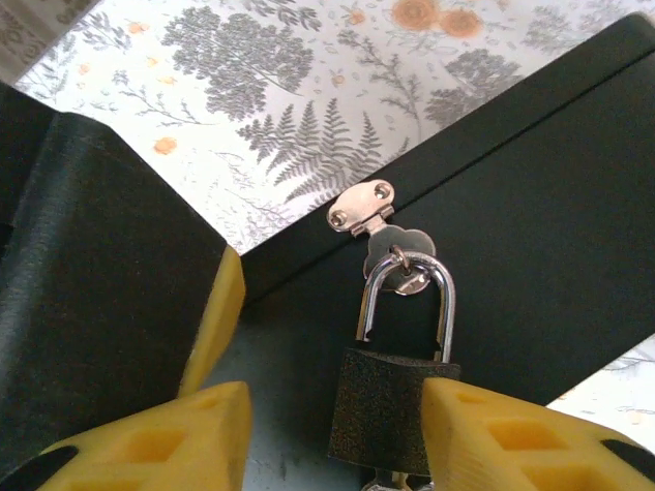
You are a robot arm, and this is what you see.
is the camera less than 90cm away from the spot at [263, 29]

Yes.

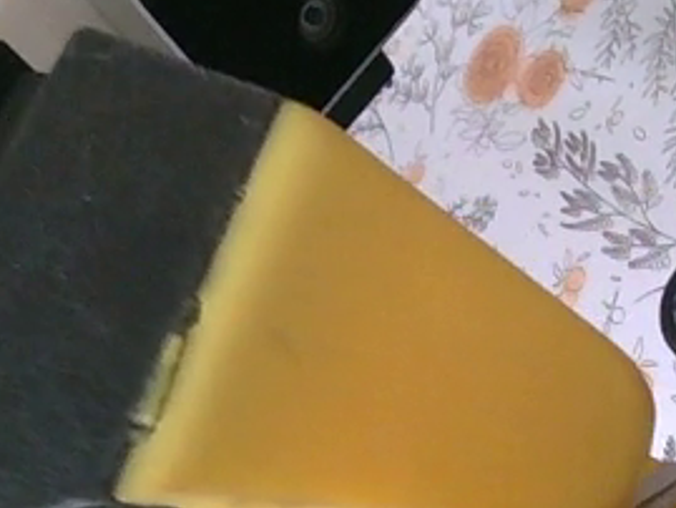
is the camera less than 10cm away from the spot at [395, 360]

Yes.

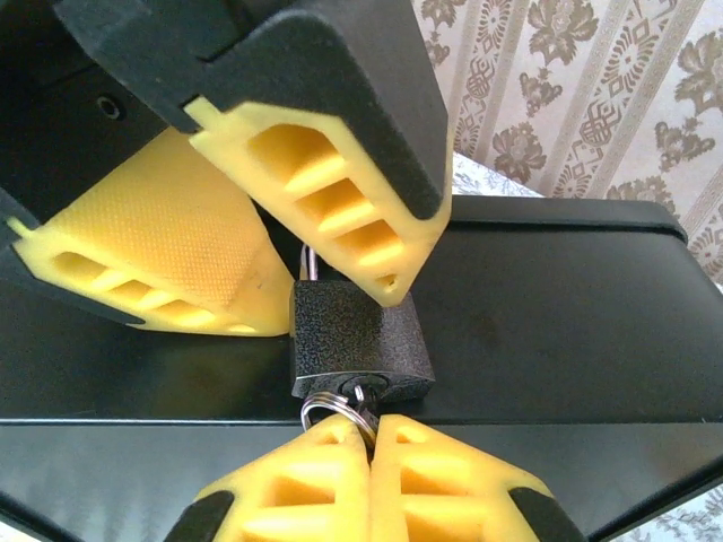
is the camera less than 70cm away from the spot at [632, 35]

Yes.

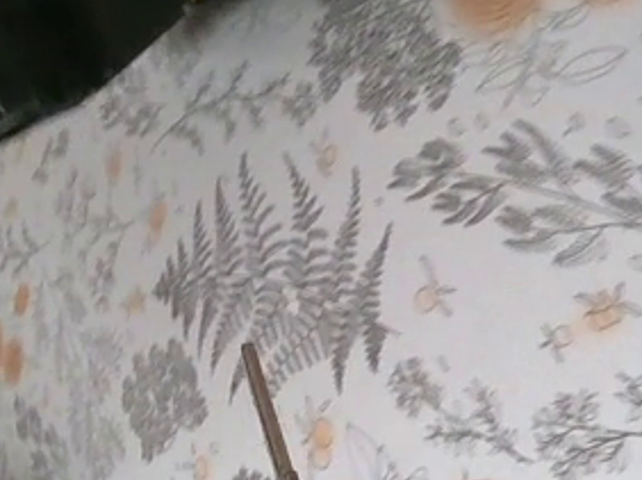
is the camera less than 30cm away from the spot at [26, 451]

No.

